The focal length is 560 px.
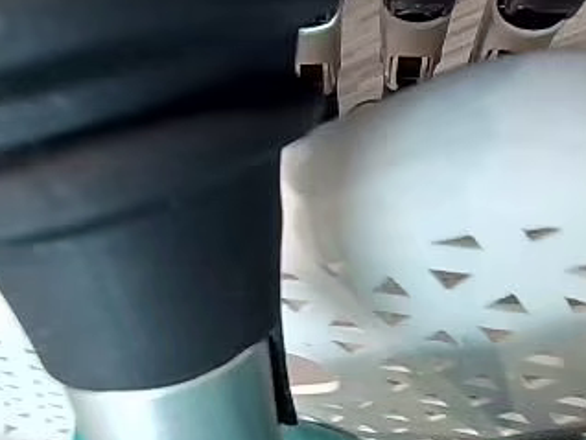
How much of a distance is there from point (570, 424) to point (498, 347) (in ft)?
0.110

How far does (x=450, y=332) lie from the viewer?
0.352ft

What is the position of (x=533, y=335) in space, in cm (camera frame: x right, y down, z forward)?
(4.6, 2.2, 10.4)

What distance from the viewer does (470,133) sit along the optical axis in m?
0.083

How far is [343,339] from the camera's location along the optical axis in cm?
11.8

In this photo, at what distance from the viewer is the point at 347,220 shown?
0.310ft

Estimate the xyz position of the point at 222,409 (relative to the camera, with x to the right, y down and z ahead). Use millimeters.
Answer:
(-8, 21, 60)

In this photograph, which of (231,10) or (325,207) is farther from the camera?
(325,207)

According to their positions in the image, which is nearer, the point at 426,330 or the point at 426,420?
the point at 426,330

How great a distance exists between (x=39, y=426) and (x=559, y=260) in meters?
0.199

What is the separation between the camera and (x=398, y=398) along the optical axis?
0.134 meters

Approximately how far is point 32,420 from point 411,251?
0.179 meters

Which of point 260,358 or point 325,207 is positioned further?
point 325,207

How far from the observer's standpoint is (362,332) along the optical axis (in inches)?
4.53

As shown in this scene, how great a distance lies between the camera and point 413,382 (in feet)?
0.413

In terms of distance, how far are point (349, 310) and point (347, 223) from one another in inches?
0.92

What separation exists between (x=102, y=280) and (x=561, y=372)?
0.321 feet

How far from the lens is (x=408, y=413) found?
0.138 m

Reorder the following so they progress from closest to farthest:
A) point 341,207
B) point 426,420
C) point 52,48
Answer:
point 52,48
point 341,207
point 426,420

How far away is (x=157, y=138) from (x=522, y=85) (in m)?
0.056

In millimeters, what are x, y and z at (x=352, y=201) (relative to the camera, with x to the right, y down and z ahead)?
(10, -3, 92)

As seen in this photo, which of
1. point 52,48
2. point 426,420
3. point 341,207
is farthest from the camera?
point 426,420

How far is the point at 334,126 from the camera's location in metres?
0.095
